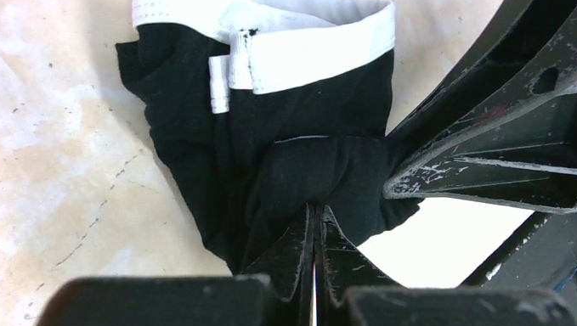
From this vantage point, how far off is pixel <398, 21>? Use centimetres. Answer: 19.6 cm
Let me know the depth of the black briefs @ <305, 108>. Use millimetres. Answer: 141 mm
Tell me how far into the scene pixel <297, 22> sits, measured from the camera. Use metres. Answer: 0.146 m
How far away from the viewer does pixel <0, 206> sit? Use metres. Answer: 0.125 m
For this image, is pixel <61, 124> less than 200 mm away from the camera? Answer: yes
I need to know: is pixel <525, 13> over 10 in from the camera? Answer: no
